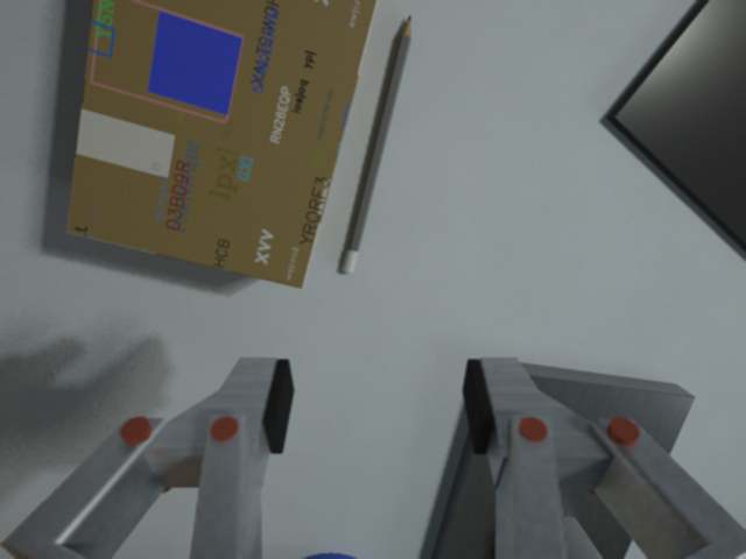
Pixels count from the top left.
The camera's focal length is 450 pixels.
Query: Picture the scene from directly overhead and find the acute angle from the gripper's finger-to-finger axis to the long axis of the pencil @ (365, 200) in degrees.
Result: About 75°
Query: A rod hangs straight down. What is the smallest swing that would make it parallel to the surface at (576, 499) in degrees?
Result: About 90°
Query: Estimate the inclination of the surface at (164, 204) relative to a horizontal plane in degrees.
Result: About 0°
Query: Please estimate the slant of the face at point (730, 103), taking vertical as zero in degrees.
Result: About 90°
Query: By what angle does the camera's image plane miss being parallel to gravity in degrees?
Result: About 72°
